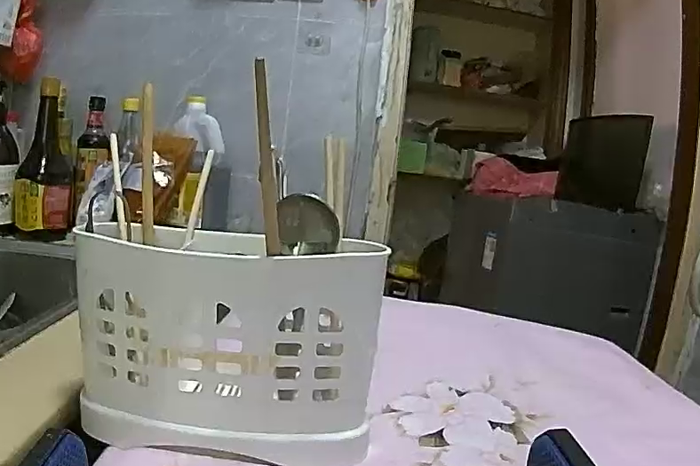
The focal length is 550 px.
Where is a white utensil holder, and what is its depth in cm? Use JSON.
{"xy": [217, 345], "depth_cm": 29.4}
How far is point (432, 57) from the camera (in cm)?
211.1
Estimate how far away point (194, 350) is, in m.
0.296
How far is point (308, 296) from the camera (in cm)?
28.8
